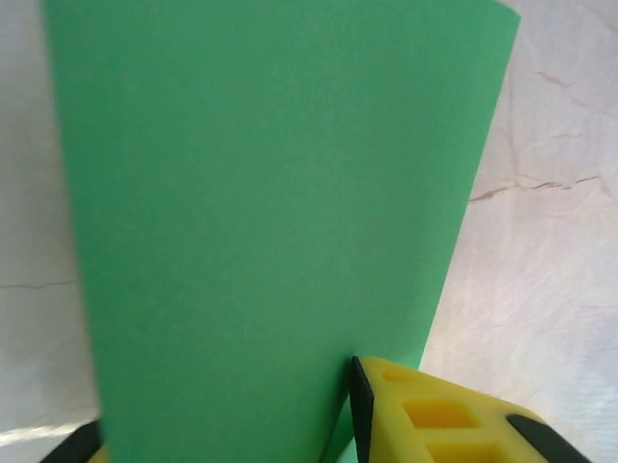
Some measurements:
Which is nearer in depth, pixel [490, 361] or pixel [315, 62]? Pixel [315, 62]
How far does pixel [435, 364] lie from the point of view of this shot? 12.0 cm
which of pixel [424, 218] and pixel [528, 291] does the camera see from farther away Pixel [528, 291]
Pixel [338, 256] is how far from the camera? 8.5 cm
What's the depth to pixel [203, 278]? 7.2 cm
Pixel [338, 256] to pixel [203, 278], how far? 3.0 cm
